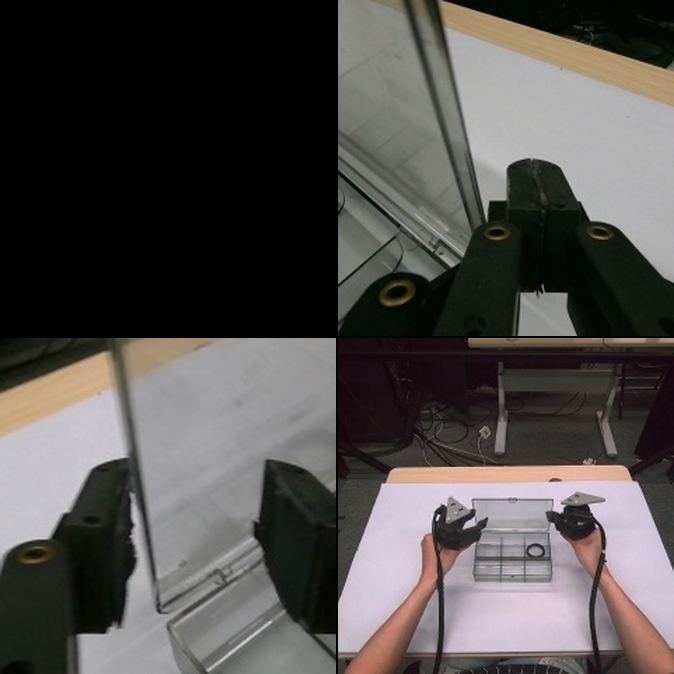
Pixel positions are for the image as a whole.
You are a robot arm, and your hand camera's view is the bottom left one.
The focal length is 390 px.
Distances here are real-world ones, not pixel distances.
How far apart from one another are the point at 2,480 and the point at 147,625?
0.149 m

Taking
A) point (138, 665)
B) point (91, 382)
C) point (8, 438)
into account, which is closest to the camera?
point (138, 665)

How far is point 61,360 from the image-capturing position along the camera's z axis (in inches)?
63.60

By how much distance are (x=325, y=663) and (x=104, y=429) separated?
214mm

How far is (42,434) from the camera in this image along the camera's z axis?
0.301 m

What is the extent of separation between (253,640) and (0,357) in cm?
180.1

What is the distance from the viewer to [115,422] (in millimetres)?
306

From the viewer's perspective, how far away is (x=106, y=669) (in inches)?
7.26

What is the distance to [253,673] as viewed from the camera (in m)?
0.177

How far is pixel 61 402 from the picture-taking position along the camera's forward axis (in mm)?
365

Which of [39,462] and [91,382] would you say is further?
[91,382]

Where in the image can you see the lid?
(135,434)

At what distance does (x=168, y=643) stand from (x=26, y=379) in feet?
5.116

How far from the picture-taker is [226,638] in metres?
0.188

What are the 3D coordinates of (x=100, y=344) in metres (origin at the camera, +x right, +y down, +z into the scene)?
(-0.293, -0.708, 1.684)

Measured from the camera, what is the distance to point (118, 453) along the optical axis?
0.922ft

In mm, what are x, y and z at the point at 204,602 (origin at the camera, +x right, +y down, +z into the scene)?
(14, 38, 158)
